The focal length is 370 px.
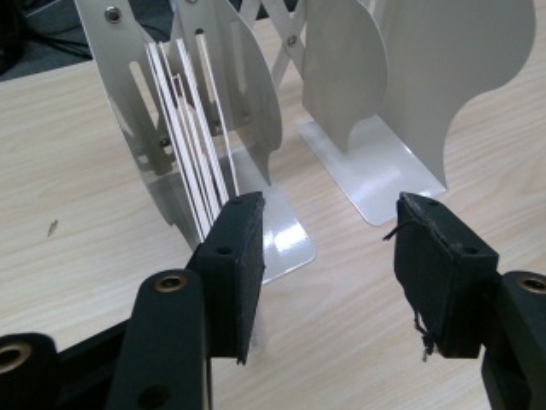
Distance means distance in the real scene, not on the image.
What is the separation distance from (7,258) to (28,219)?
3.6cm

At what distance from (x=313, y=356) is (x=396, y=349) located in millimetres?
59

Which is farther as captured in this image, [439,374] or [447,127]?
[447,127]

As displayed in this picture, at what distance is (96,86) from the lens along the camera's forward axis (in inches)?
16.68

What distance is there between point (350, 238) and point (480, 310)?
23.1 cm

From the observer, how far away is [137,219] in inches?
12.79

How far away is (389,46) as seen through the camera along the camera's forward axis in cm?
32.0

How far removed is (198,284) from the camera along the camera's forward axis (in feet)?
0.24

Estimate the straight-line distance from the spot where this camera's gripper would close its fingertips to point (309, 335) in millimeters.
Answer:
175

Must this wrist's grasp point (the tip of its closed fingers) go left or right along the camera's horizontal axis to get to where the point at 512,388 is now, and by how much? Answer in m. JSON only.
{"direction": "right", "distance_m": 0.025}

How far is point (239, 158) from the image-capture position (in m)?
0.36

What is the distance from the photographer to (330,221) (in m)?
0.32

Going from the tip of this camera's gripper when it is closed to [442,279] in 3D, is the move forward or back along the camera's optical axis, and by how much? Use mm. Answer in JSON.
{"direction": "back", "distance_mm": 35}

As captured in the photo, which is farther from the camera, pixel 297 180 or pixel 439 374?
pixel 297 180

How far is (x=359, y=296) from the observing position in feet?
0.91

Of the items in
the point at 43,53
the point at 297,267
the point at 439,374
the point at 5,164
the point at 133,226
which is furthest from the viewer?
the point at 43,53

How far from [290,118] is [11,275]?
0.28 metres

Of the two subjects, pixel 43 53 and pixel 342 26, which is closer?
pixel 342 26

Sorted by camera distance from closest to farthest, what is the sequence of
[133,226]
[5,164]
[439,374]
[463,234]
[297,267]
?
[463,234] < [439,374] < [297,267] < [133,226] < [5,164]

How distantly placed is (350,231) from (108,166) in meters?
0.23

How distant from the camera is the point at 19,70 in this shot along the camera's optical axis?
1465mm

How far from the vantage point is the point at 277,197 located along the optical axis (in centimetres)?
33.0

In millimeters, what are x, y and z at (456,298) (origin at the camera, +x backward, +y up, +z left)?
(-75, -19, -38)

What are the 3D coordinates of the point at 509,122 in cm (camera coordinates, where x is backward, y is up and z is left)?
(-37.0, 8.7, -24.9)

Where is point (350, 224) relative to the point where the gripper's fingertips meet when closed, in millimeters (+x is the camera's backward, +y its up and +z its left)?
(-200, -9, -48)

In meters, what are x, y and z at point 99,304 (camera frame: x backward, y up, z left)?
(-0.285, -0.074, 0.128)
